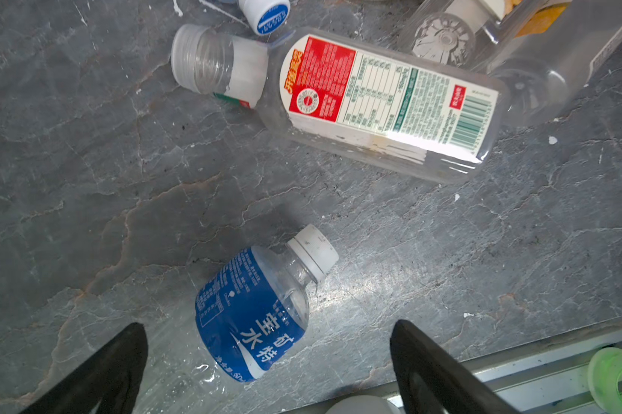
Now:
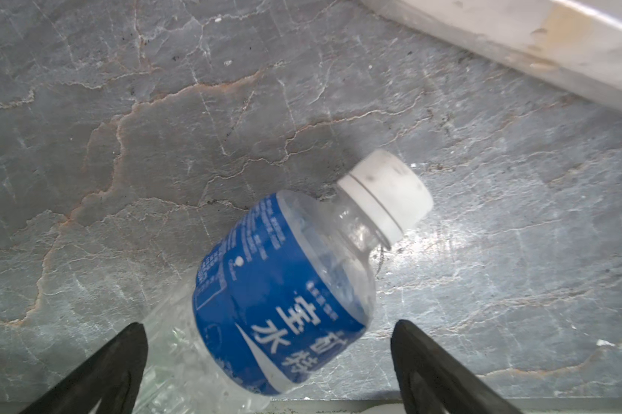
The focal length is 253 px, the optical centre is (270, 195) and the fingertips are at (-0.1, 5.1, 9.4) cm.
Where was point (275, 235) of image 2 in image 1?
[254, 277]
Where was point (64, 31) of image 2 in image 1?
[89, 161]
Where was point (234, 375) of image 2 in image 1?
[227, 366]
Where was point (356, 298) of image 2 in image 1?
[298, 313]
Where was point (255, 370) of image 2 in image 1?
[240, 361]
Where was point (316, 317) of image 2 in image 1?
[277, 324]
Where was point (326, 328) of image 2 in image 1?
[282, 331]
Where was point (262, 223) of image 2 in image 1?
[245, 270]
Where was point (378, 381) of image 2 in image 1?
[333, 380]
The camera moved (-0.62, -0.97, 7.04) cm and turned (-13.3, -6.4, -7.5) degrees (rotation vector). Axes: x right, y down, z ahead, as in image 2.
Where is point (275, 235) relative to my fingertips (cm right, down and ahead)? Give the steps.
In image 1: (254, 277)
Lens distortion: small, but non-square pixels can throw off triangulation
Estimated depth ~ 9.1 cm
Right of the camera = (x - centre x) * depth / focal length = (275 - 270) * 9.1 / 253 = 0.2 cm
Down from the camera = (y - centre y) * depth / focal length = (235 - 195) * 9.1 / 253 = 1.4 cm
From the fingertips = (right, down, depth) - fingertips = (0.2, 1.4, 9.1) - (-0.1, 5.1, 9.4) = (0.3, -3.7, -0.3) cm
Between the fingers? no
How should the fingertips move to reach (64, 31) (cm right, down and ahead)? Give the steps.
In image 1: (89, 161)
Lens distortion: small
With the camera's turn undone = (89, 161) rotated by (13.3, 6.4, 7.5) degrees = (128, 81)
Shift in x = 128 - 64 = 64 px
Pixels from centre = 128 - 270 = -142 px
Depth = (focal length * move right - pixels from centre * move ahead) / shift = (253 * (-0.62) - (-142) * 7.04) / 64 = (-156.86 - (-999.68)) / 64 = 842.82 / 64 = 13.2 cm
Right of the camera ~ -10.8 cm
Down from the camera ~ -8.0 cm
From the fingertips = (right, down, depth) - fingertips = (-10.8, -8.0, 13.2) - (-0.1, 5.1, 9.4) = (-10.7, -13.1, 3.8) cm
Between the fingers? no
